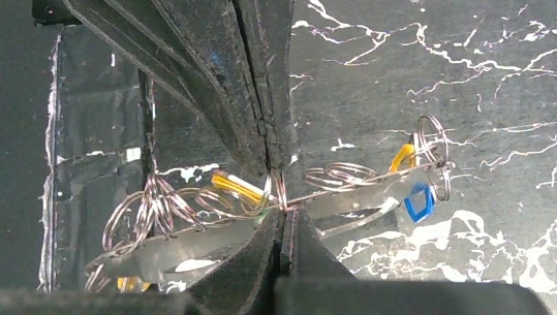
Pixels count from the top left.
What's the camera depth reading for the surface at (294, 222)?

Seen from the camera, the surface at (294, 222) lies at a depth of 12.7 cm.

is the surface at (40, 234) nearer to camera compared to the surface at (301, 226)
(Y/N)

N

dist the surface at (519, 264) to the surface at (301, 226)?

The direct distance between the surface at (519, 264) and the surface at (301, 226) works out to 21.8 cm.

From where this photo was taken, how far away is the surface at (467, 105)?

The surface at (467, 105) sits 30.8 cm from the camera.

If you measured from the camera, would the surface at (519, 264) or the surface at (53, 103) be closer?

Between the surface at (519, 264) and the surface at (53, 103), the one that comes first in depth is the surface at (519, 264).

